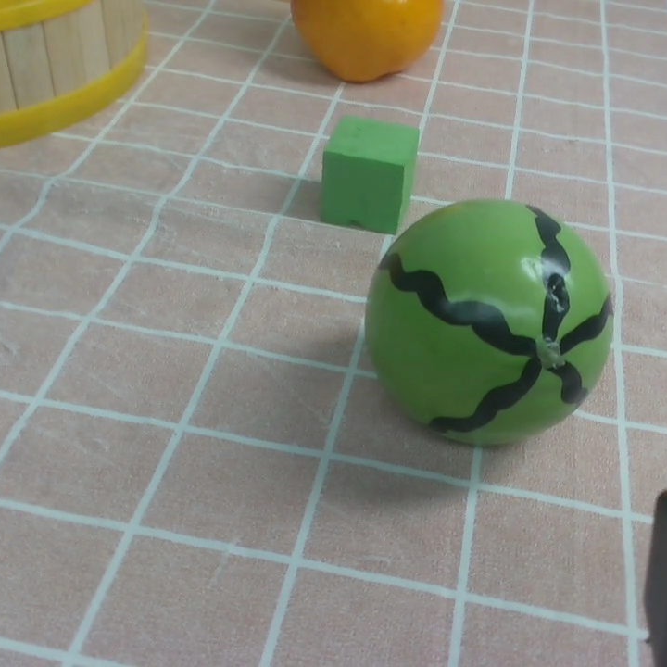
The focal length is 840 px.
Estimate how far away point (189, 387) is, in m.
0.286
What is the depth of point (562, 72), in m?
0.495
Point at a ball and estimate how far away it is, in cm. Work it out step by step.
Location: (489, 318)
Opposite edges: (382, 257), (594, 385)
Span in pixels = sqrt((594 - 382)**2 + (385 - 257)**2) = 248 px
True span ~ 7.3 cm
Depth = focal length * true span / span in pixels = 840 * 7.3 / 248 = 24.7 cm
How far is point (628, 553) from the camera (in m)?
0.252
